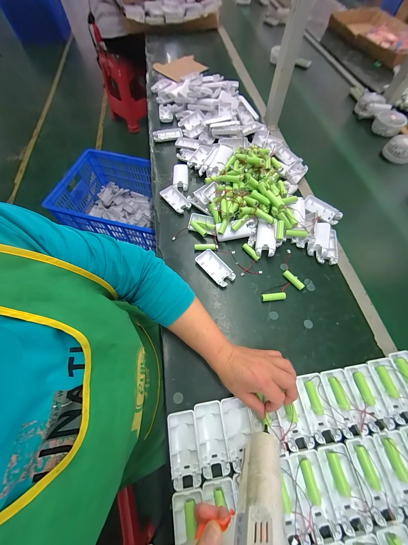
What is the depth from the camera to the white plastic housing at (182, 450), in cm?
32.1
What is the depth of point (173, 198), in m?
0.54
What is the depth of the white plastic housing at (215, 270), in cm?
45.4
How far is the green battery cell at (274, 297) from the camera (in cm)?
42.5
